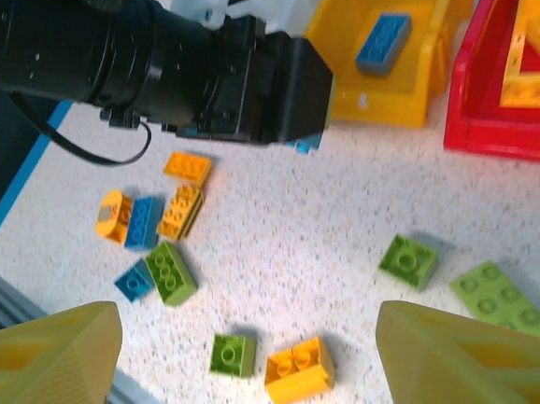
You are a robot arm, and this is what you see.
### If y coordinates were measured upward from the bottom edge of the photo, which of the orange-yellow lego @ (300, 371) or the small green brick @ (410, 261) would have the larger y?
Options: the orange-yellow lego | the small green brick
the small green brick

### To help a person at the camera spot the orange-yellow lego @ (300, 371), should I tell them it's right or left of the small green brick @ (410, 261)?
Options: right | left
left

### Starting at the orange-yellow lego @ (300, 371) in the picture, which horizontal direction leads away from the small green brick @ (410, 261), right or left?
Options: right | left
left

